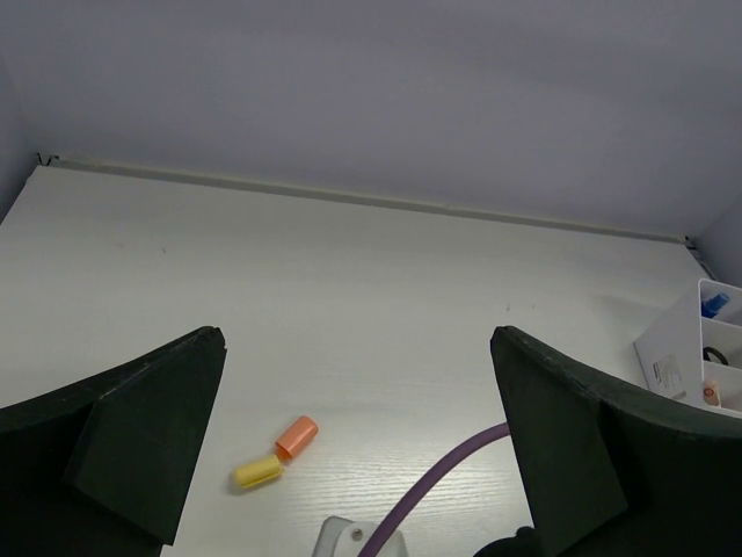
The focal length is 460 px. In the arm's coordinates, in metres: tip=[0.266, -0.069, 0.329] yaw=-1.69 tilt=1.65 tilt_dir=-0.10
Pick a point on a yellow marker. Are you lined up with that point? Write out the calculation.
Yellow marker: pixel (267, 469)
Spot straight below the gripper: below the image
Gap right in the image ~ -0.021 m
Gap up in the image ~ 0.070 m
Image right, in the arm's axes = (cos(yaw), sin(yaw)) = (cos(-1.69), sin(-1.69)) = (-0.119, -0.993)
Image up, in the arm's axes = (-sin(yaw), cos(yaw)) = (0.993, -0.119)
Move = gap right * image right + gap up * image up = -0.021 * (-0.119, -0.993) + 0.070 * (0.993, -0.119) = (0.072, 0.013) m
Target = tip + move = (0.266, -0.069) + (0.072, 0.013) = (0.338, -0.056) m
Distance to move = sqrt(0.072**2 + 0.013**2) = 0.073 m
Lined up (within 0.02 m)? 0.073 >= 0.02, so no
